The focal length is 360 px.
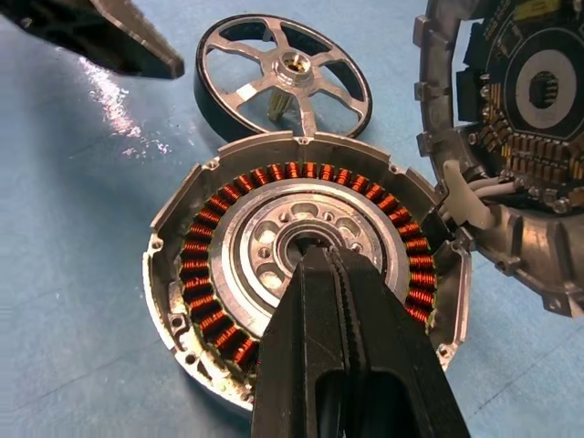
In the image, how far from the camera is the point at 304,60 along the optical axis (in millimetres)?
167

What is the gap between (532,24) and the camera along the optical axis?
7.8cm

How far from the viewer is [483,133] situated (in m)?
0.098

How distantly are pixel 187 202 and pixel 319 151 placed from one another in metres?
0.051

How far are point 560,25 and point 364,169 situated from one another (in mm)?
70

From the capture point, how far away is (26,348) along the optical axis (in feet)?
0.392

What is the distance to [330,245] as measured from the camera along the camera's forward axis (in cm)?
11.7

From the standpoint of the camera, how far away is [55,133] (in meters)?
0.177

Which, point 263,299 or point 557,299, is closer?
point 557,299

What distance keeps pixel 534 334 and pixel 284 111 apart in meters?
0.143

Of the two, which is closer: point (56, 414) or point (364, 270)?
point (364, 270)

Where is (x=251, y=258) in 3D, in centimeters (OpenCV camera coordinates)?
(-1.1, 1.2, 10.9)

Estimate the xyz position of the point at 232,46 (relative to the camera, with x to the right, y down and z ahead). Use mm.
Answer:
(-24, -77, 162)

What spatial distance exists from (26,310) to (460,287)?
143mm

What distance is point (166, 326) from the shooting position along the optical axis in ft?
0.299

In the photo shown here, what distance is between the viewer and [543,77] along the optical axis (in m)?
0.078

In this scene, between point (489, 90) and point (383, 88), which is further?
point (383, 88)

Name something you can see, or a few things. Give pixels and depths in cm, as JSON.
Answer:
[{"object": "motor housing", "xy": [211, 275], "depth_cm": 10.8}]
